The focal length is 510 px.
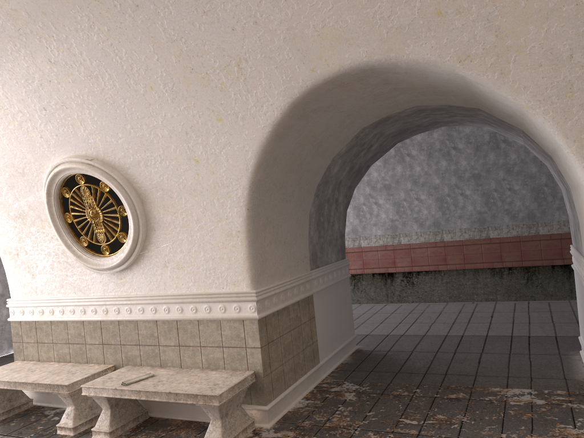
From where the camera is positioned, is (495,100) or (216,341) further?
(216,341)

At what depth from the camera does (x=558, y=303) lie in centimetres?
842

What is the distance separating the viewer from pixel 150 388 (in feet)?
14.3

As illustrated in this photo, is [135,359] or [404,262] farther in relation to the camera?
[404,262]

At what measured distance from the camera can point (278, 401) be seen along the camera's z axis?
470cm

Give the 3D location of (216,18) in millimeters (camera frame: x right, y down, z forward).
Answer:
(-527, -1397, 3525)

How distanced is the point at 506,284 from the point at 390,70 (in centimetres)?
905

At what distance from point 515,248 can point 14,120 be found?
9.98m

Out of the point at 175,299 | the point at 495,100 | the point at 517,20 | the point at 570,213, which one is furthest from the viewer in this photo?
the point at 570,213

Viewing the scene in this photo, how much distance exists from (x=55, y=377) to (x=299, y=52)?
12.9ft

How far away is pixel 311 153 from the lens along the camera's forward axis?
16.3 feet

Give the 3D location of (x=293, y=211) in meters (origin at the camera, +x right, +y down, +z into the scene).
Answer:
(0.01, -0.07, 5.27)

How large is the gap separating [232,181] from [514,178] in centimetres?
842

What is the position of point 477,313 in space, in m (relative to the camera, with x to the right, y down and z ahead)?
(3.01, 1.54, 8.21)

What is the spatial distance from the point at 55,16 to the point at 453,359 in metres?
5.33

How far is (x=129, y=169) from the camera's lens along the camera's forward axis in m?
4.72

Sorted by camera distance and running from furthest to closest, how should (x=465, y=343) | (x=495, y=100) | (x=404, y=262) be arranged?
(x=404, y=262)
(x=465, y=343)
(x=495, y=100)

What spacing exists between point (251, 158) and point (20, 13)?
6.69 feet

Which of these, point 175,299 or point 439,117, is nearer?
point 175,299

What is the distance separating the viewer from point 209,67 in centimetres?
383

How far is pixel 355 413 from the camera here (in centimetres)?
464

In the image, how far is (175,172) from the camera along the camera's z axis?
455 cm

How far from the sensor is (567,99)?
3204 millimetres
